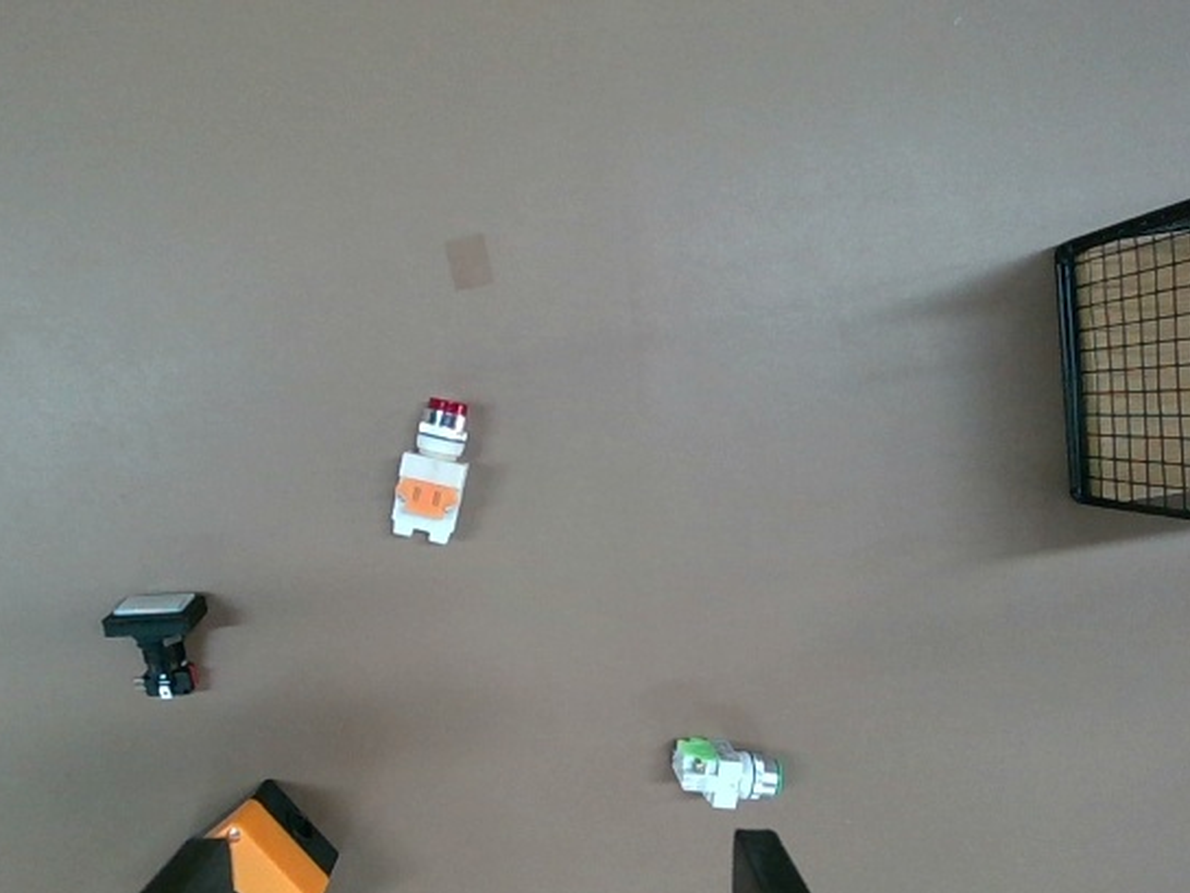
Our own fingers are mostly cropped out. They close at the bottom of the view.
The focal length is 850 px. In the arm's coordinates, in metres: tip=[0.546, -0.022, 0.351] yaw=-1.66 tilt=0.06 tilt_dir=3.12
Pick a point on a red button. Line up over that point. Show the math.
Red button: pixel (433, 474)
Spot straight below the gripper: (523, 551)
Gap right in the picture ≈ -0.050 m
Gap up in the picture ≈ 0.051 m
Picture right, in the arm's axes = (cos(yaw), sin(yaw)) = (cos(-1.66), sin(-1.66)) = (-0.089, -0.996)
Picture up, in the arm's axes = (-sin(yaw), cos(yaw)) = (0.996, -0.089)
Move = gap right * picture right + gap up * picture up = -0.050 * (-0.089, -0.996) + 0.051 * (0.996, -0.089) = (0.055, 0.045) m
New position = tip + move = (0.546, -0.022) + (0.055, 0.045) = (0.601, 0.023) m
Length of the move = sqrt(0.055^2 + 0.045^2) = 0.071 m
Lined up already (within 0.02 m)? 0.071 >= 0.02, so no
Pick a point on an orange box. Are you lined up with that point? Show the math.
Orange box: pixel (269, 876)
Spot straight below the gripper: (523, 551)
Gap right in the picture ≈ -0.147 m
Gap up in the picture ≈ -0.173 m
Picture right, in the arm's axes = (cos(yaw), sin(yaw)) = (cos(-1.66), sin(-1.66)) = (-0.089, -0.996)
Picture up, in the arm's axes = (-sin(yaw), cos(yaw)) = (0.996, -0.089)
Move = gap right * picture right + gap up * picture up = -0.147 * (-0.089, -0.996) + (-0.173) * (0.996, -0.089) = (-0.159, 0.162) m
New position = tip + move = (0.546, -0.022) + (-0.159, 0.162) = (0.387, 0.140) m
Length of the move = sqrt((-0.159)^2 + 0.162^2) = 0.227 m
Lined up (within 0.02 m)? 0.227 >= 0.02, so no
